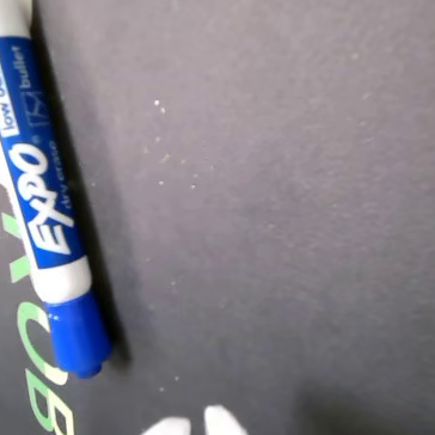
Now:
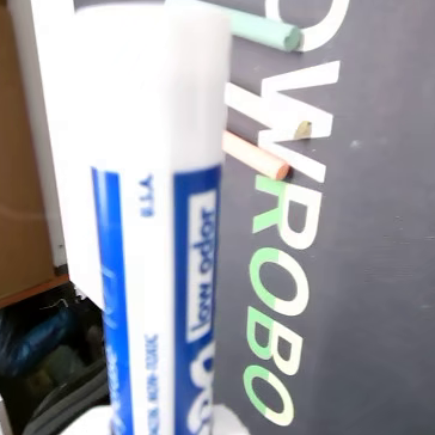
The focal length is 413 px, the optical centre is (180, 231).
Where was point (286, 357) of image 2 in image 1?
[64, 432]
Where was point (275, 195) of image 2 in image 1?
[19, 239]
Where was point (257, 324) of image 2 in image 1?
[36, 390]
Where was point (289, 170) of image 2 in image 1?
hidden
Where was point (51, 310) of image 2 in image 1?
out of view
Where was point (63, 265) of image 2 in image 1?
out of view
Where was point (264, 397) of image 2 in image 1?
out of view
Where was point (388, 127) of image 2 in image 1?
[95, 166]
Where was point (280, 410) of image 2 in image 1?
out of view
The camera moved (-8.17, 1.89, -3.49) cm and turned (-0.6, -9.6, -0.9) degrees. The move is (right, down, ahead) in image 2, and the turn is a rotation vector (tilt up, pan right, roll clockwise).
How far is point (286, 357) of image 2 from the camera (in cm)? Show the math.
Match in image 1: (64, 432)
Lens distortion: small
Corrected for the turn = (64, 432) rotated by (0.6, 9.6, 0.9) degrees = (133, 419)
Parallax in x = 133 - 286 = -153 px
Pixels from centre = 133 - 180 = -47 px
Depth = (focal length × move right - pixels from centre × move ahead) / parallax = (413 × (-8.17) - (-47) × (-3.49)) / (-153) = (-3374.21 - 164.03) / (-153) = -3538.24 / (-153) = 23.1 cm
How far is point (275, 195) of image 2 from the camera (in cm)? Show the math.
Match in image 1: (19, 239)
Lens distortion: small
Corrected for the turn = (19, 239) rotated by (0.6, 9.6, 0.9) degrees = (94, 233)
Parallax in x = 94 - 275 = -181 px
Pixels from centre = 94 - 180 = -86 px
Depth = (focal length × move right - pixels from centre × move ahead) / parallax = (413 × (-8.17) - (-86) × (-3.49)) / (-181) = (-3374.21 - 300.14) / (-181) = -3674.35 / (-181) = 20.3 cm
